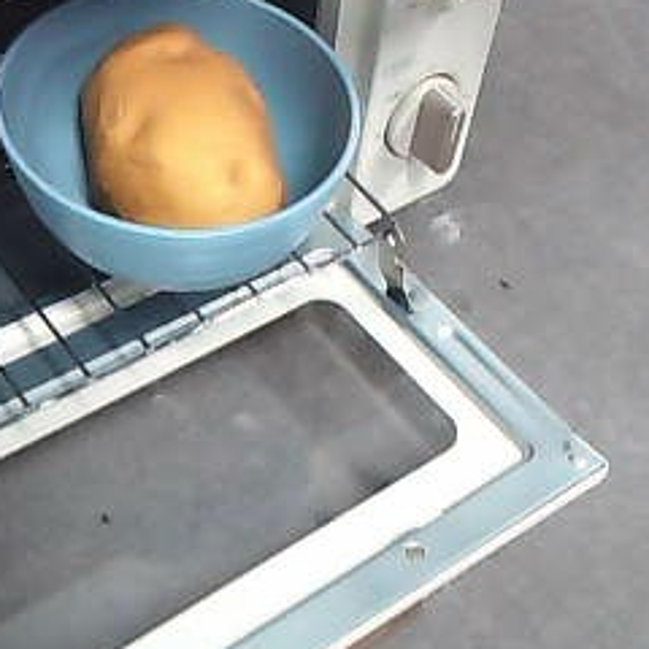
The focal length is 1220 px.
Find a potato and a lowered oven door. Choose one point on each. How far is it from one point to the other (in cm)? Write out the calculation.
Potato: pixel (182, 123), depth ≈ 39.3 cm
Lowered oven door: pixel (128, 547), depth ≈ 46.6 cm
Gap across the image ≈ 14.4 cm
Depth gap = 46.6 − 39.3 = 7.3 cm
Straight-line distance = √(gap across the image² + depth gap²) = √(14.4² + 7.3²) = 16.1 cm
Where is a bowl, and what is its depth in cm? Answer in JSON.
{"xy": [31, 114], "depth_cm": 41.4}
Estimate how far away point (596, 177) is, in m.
0.60
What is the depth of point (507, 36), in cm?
65.9
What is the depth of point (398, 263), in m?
0.50
